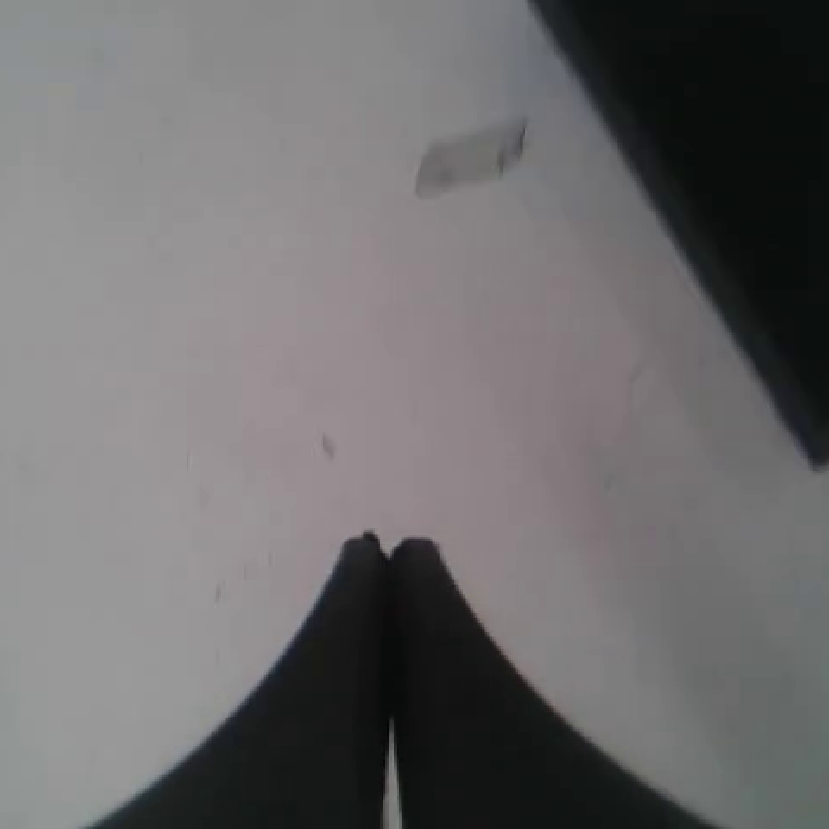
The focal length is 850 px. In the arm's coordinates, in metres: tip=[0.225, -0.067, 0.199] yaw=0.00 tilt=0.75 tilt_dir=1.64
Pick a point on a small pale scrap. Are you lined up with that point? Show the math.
Small pale scrap: pixel (470, 156)
Spot straight below the gripper: (417, 679)
Offset right in the picture ≈ 0.027 m
Offset up in the picture ≈ 0.218 m
Picture right, in the arm's axes = (cos(yaw), sin(yaw)) = (cos(0.00), sin(0.00)) = (1.000, 0.000)
Picture up, in the arm's axes = (-sin(yaw), cos(yaw)) = (0.000, 1.000)
Move = offset right · picture right + offset up · picture up = 0.027 · (1.000, 0.000) + 0.218 · (0.000, 1.000) = (0.027, 0.218) m
Goal = tip + move = (0.225, -0.067) + (0.027, 0.218) = (0.252, 0.151) m
Length of the move = √(0.027² + 0.218²) = 0.220 m
Lined up (within 0.02 m)? 0.220 ≥ 0.02, so no
